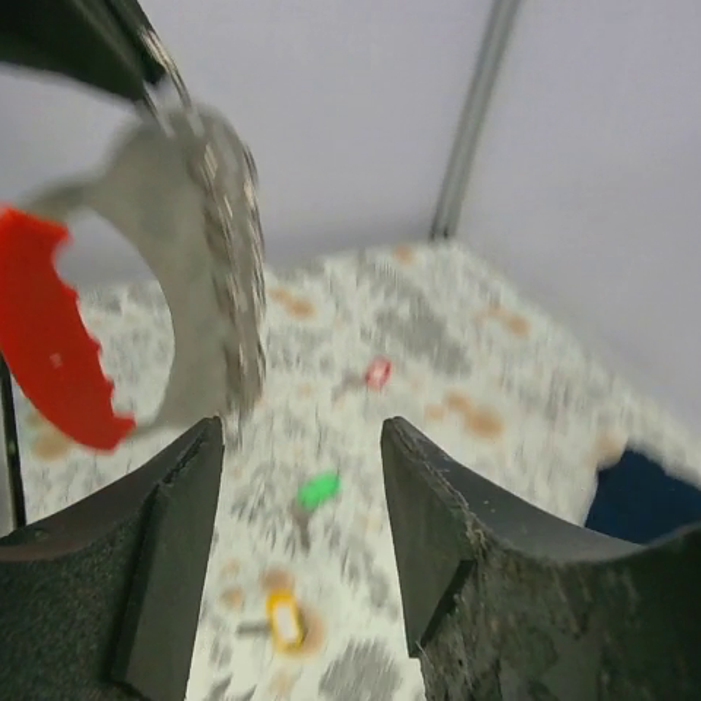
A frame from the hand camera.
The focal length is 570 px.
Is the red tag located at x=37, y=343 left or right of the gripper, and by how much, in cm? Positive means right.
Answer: -7.3
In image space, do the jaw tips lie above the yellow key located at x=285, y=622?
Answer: Yes
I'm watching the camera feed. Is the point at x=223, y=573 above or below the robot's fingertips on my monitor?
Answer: Below
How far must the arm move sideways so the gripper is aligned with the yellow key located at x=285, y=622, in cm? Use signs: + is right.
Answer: -1.5
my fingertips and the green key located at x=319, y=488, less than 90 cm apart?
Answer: Yes
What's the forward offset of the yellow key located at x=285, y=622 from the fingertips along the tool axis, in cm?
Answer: 4.3
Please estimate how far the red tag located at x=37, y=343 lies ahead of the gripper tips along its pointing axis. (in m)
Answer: 0.022
